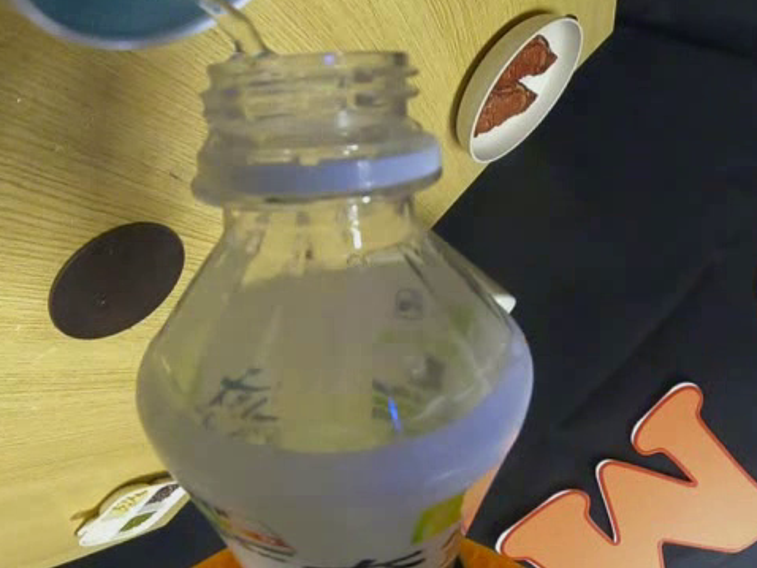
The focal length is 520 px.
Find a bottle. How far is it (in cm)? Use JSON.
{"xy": [336, 363], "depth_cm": 6.7}
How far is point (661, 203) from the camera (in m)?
0.612
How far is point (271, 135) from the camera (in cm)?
6.1
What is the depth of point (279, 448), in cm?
6.5
